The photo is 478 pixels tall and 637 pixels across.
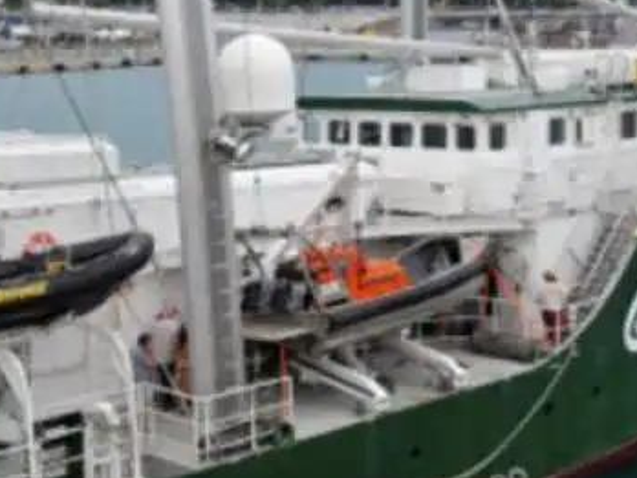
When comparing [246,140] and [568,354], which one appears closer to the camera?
[246,140]

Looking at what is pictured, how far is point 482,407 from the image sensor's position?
16135mm

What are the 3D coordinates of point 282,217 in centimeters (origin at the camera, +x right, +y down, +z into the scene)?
(-39, -24, 1617)

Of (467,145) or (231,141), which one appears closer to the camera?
(231,141)

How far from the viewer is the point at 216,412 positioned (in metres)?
13.7

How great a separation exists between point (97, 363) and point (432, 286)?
12.5 ft

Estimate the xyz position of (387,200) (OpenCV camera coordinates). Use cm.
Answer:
(87, -49, 1894)

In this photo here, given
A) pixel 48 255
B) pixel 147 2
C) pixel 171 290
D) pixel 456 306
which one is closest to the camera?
pixel 48 255

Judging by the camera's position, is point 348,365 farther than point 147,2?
No

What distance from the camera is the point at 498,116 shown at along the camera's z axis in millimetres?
18817

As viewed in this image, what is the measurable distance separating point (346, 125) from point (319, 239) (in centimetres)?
437

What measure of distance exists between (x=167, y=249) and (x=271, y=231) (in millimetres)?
1326

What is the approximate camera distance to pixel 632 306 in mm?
18210

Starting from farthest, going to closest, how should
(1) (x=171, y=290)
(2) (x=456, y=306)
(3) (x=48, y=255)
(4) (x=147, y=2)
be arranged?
1. (4) (x=147, y=2)
2. (2) (x=456, y=306)
3. (1) (x=171, y=290)
4. (3) (x=48, y=255)

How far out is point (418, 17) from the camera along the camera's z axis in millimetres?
23122

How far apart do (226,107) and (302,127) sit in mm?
9586

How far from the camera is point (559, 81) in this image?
20.9 meters

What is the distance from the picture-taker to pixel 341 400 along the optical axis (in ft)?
52.1

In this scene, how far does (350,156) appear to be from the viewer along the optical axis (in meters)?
17.7

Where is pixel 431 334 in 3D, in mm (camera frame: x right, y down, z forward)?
(1370, 1159, 18342)

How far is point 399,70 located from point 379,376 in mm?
7051

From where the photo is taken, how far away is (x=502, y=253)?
61.0 ft

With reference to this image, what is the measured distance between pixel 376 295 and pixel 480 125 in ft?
13.4
